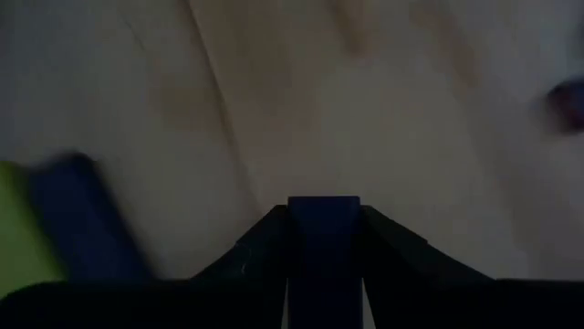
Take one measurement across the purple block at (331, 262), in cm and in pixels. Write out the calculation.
Real span ≈ 1.9 cm
Opposite edges: (295, 262), (356, 262)
Apparent span = 356 - 295 = 61 px
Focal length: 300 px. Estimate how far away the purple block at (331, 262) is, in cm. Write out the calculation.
Depth = focal length * real span / apparent span = 300 * 1.9 / 61 = 9.3 cm
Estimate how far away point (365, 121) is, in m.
0.151
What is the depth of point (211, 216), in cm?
14.2
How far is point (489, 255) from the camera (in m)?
0.139
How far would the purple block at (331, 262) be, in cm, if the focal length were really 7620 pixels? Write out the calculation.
Depth = focal length * real span / apparent span = 7620 * 1.9 / 61 = 237.3 cm
